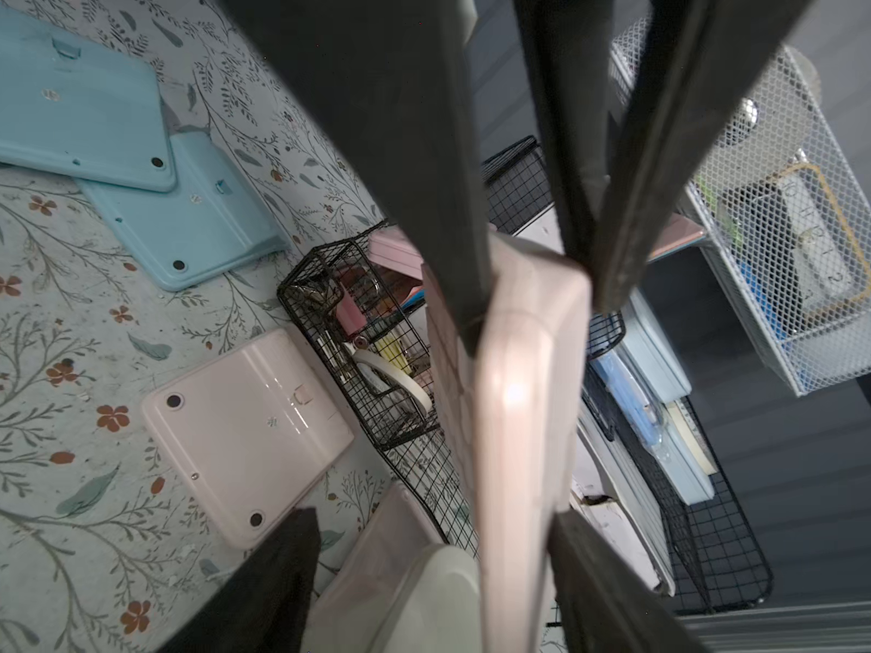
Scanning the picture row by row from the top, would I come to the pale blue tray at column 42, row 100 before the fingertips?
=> Yes.
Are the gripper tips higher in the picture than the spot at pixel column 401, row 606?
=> Yes.
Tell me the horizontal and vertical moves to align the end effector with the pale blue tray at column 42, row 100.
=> Translate 271 mm to the left and 101 mm up.
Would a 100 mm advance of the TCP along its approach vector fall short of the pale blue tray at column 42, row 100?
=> Yes.
